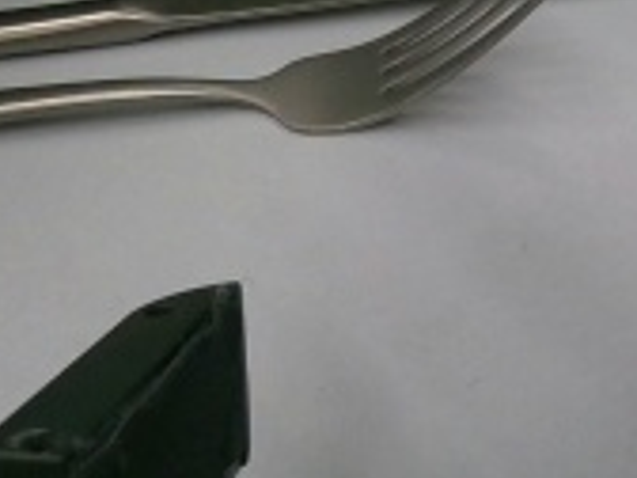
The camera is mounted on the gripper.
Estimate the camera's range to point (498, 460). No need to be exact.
approx. 12 centimeters

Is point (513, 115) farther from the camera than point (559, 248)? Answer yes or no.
yes

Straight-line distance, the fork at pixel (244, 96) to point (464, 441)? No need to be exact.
approx. 9 centimeters

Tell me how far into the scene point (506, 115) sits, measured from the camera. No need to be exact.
approx. 16 centimeters

